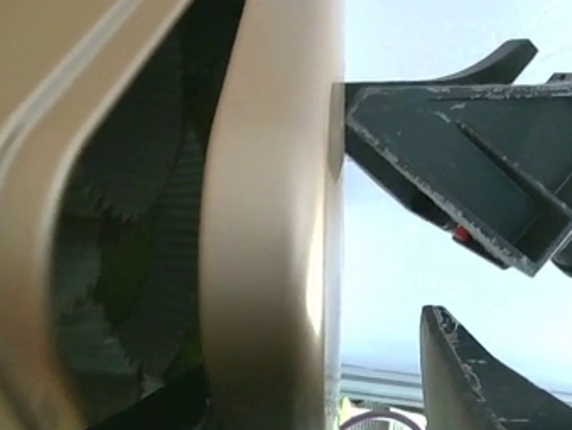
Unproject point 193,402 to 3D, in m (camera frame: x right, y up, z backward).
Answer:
(-0.012, -0.025, -0.090)

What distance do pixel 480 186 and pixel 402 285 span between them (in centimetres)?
53.1

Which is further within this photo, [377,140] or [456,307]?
[456,307]

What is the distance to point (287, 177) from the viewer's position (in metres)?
0.08

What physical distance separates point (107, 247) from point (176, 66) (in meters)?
0.06

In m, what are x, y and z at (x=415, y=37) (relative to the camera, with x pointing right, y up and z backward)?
(0.105, 0.142, -0.527)

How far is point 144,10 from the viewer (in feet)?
0.35

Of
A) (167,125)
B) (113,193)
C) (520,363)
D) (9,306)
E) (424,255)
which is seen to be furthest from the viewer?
(520,363)

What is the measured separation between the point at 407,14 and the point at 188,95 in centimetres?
36.1

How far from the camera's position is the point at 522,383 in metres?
0.09

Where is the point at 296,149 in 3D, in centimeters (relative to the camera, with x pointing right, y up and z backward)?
(0.1, 0.8, -8.4)

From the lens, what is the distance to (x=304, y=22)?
108 millimetres

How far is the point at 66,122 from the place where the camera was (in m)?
0.09

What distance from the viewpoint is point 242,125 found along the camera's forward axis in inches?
3.40

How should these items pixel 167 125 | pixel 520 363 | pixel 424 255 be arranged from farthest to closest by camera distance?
pixel 520 363 > pixel 424 255 > pixel 167 125

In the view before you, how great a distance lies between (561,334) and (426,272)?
0.601 ft

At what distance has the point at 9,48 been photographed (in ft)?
0.32

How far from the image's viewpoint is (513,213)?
21.6 cm

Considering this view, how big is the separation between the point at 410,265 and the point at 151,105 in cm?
56.0

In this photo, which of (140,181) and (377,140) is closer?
(140,181)

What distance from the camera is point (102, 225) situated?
0.16 metres

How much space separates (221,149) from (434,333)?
59mm

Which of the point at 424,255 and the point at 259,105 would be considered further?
the point at 424,255
